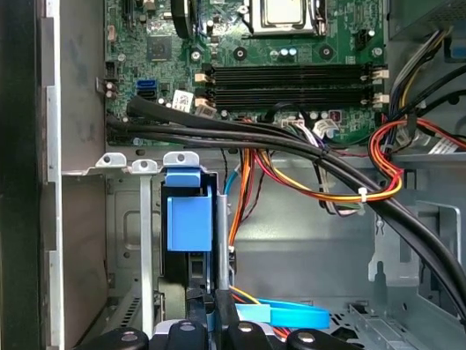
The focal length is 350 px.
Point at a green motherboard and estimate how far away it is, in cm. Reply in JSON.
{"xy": [146, 48], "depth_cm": 31.1}
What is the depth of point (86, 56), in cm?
26.9
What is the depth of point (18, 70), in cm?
15.5
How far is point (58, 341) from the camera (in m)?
0.161
